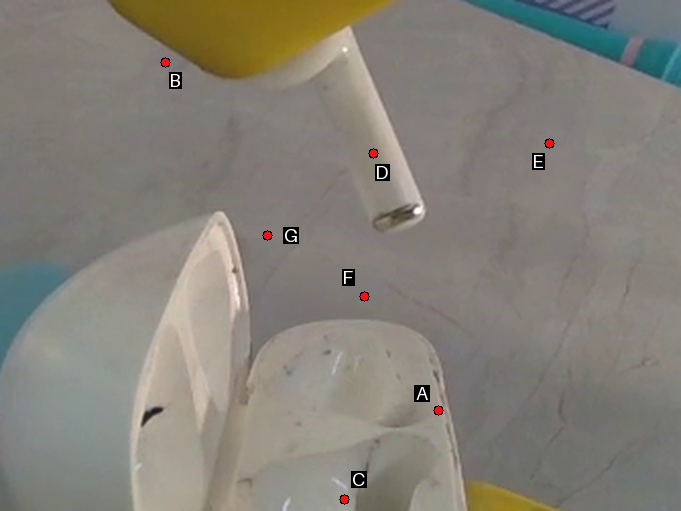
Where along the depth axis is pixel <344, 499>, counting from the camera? about 6.5 cm
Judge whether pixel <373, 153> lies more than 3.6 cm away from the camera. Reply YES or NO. YES
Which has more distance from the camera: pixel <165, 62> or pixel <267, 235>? pixel <165, 62>
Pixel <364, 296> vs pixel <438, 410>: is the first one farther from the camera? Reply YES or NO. YES
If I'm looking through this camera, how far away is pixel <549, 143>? about 44.6 cm
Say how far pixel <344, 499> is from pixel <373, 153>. about 3.5 cm
